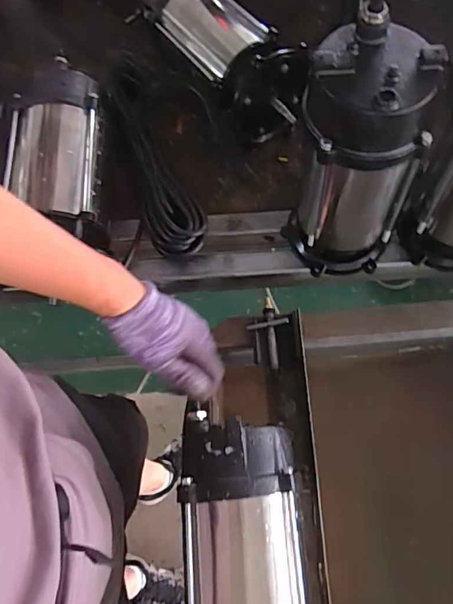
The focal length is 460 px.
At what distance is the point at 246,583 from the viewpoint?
1.320ft

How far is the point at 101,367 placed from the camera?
1.304m

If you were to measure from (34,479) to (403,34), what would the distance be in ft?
1.607

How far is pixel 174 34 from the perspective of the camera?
0.730 metres

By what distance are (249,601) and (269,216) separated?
47.6cm

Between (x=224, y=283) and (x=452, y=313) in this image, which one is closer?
(x=452, y=313)

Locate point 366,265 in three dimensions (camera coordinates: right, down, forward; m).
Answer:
(0.196, -0.049, 0.622)

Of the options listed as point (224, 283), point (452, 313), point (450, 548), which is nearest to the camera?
point (450, 548)

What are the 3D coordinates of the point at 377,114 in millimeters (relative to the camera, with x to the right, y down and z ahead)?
(131, -159, 386)

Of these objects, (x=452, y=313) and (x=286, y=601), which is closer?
(x=286, y=601)

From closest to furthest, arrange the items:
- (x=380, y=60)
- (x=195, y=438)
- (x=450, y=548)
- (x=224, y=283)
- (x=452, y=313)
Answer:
(x=380, y=60)
(x=195, y=438)
(x=450, y=548)
(x=452, y=313)
(x=224, y=283)

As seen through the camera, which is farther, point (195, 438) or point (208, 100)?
point (208, 100)

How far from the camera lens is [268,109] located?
652 mm

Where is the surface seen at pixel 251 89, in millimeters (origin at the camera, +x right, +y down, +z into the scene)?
(40, -293, 651)

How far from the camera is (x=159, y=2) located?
2.426 feet

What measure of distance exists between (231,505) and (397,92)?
39.2 centimetres

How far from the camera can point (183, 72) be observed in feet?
2.343

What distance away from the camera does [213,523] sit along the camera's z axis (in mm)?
423

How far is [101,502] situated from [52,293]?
0.204 metres

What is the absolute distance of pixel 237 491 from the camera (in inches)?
16.56

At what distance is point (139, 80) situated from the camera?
777 mm

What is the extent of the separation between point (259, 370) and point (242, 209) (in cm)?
27.9

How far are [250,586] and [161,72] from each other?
2.308ft
